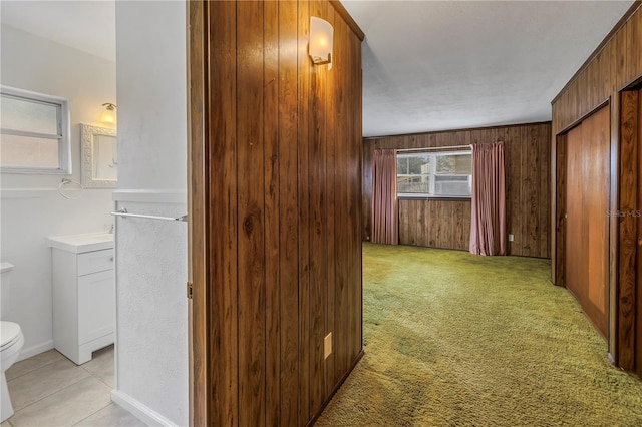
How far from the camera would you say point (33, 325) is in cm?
236

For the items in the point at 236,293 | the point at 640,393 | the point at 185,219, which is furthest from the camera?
the point at 640,393

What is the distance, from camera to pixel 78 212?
8.57ft

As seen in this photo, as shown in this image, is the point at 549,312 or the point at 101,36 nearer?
the point at 101,36

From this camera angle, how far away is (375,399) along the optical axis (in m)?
1.81

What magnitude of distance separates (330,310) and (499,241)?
4.80m

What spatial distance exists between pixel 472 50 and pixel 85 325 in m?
3.56

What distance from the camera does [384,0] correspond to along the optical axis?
1819 mm

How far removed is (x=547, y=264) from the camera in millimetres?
4852

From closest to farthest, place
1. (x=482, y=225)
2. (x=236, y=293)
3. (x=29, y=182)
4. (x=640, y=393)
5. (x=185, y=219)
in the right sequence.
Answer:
1. (x=236, y=293)
2. (x=185, y=219)
3. (x=640, y=393)
4. (x=29, y=182)
5. (x=482, y=225)

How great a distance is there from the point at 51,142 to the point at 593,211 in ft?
15.2

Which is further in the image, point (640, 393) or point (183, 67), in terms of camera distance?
point (640, 393)

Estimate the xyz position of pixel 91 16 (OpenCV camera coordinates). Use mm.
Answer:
(-1521, -1308, 2102)

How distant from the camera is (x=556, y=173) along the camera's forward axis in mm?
3695

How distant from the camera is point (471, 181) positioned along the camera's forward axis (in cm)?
572

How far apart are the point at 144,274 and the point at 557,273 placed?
171 inches

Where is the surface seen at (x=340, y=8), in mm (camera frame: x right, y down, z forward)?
(112, -1174, 1812)

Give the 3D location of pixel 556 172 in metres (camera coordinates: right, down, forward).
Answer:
(2.74, -0.47, 3.69)

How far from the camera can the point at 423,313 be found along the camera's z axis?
9.97 ft

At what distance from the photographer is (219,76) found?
101cm

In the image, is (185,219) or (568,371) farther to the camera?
(568,371)

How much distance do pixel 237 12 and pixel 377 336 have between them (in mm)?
2385

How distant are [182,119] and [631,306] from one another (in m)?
2.95
